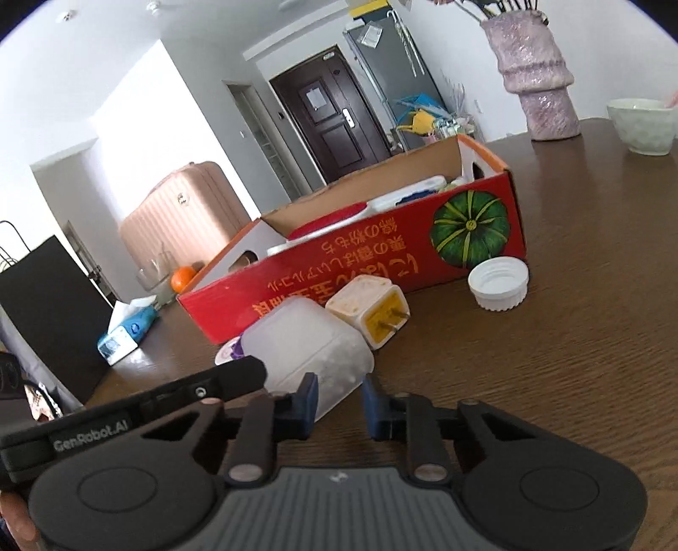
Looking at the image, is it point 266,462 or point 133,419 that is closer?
point 266,462

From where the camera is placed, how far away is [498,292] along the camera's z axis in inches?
6.85

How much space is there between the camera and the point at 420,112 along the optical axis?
2.212 m

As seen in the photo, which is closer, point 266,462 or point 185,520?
point 185,520

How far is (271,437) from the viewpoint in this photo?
0.234 feet

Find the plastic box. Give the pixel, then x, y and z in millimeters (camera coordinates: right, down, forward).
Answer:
[305, 339], at (-20, 19, 178)

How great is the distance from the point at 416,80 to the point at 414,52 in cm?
29.5

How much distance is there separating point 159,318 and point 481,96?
1785 millimetres

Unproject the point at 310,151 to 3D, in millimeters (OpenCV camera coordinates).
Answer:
(-470, -2428, 4500)

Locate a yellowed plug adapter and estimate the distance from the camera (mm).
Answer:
(373, 309), 198 mm

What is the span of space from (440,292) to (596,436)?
15.4 centimetres

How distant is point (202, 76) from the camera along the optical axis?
2.404 m

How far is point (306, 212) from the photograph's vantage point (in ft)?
1.502

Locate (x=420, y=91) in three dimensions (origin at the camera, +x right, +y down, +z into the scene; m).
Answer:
(0.751, -2.018, 2.389)

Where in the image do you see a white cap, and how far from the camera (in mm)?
(498, 284), 179 mm

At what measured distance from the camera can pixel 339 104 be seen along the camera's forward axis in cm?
402.0

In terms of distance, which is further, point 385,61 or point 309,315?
point 385,61

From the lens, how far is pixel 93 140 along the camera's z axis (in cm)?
246.3

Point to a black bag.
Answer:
(46, 313)

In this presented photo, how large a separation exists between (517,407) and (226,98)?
12.458ft

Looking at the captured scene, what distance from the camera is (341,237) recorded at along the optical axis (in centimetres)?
22.4
